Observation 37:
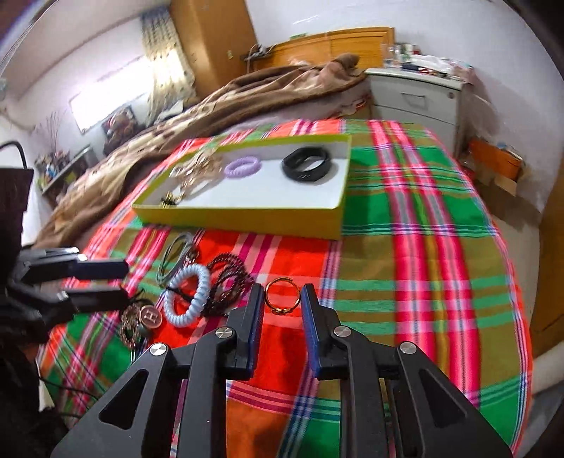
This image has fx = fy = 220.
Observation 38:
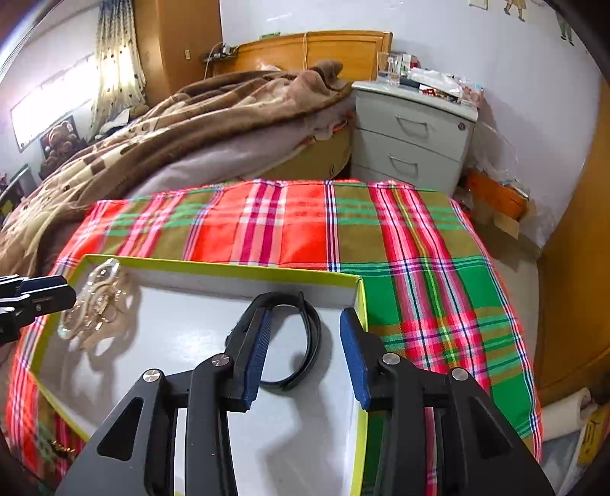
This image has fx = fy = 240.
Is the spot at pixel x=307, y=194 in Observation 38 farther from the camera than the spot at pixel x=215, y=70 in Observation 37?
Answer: no
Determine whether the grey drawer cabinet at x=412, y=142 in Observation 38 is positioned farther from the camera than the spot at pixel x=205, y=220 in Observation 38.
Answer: yes
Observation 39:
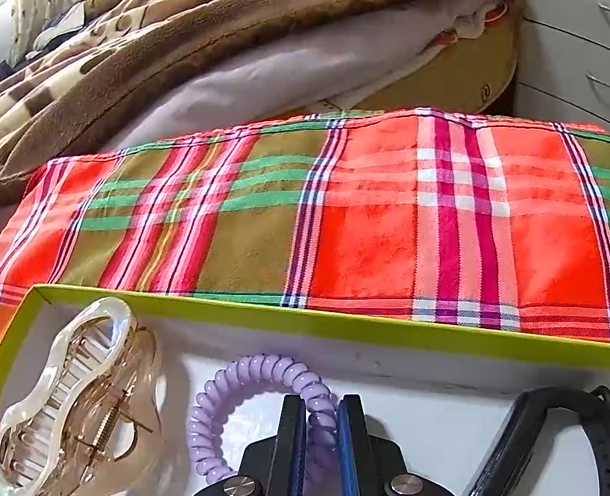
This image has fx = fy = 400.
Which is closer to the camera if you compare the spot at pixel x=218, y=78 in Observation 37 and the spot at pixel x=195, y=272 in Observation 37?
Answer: spot at pixel x=195, y=272 in Observation 37
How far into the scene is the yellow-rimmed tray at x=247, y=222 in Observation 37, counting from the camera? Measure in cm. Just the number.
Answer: 19.0
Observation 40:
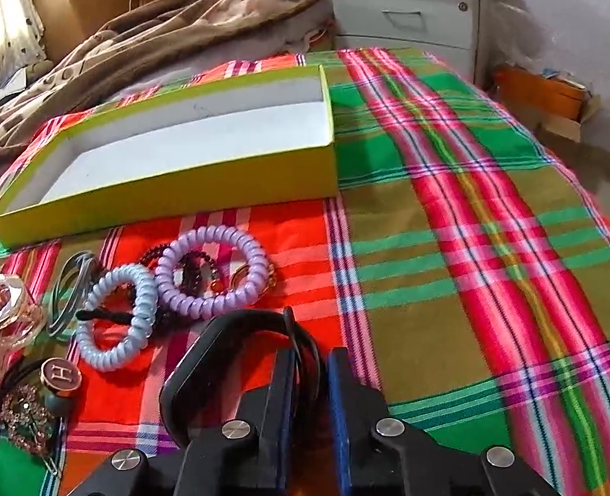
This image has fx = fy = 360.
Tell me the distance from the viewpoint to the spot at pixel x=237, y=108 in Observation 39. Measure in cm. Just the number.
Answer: 42.7
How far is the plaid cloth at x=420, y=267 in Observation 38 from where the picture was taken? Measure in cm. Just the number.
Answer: 18.4
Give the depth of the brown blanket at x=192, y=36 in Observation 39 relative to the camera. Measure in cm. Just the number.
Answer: 43.1
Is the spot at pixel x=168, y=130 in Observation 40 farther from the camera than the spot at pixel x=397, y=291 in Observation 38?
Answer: yes
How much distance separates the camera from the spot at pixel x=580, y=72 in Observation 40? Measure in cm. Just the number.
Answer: 81.0
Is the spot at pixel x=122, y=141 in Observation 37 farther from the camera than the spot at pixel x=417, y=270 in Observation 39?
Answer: yes
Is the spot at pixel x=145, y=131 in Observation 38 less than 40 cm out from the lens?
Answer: no
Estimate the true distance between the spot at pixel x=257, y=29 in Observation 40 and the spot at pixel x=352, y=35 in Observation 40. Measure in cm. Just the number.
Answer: 29.6
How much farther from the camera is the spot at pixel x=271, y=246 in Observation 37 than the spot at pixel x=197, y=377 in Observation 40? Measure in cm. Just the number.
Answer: 6.9
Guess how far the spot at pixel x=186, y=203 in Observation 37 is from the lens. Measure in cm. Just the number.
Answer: 27.0
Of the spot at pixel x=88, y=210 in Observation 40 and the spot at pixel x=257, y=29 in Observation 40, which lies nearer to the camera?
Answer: spot at pixel x=88, y=210 in Observation 40
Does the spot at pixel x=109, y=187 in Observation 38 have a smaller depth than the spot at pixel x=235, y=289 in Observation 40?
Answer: no
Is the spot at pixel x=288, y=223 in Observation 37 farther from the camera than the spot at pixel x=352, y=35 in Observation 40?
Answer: no
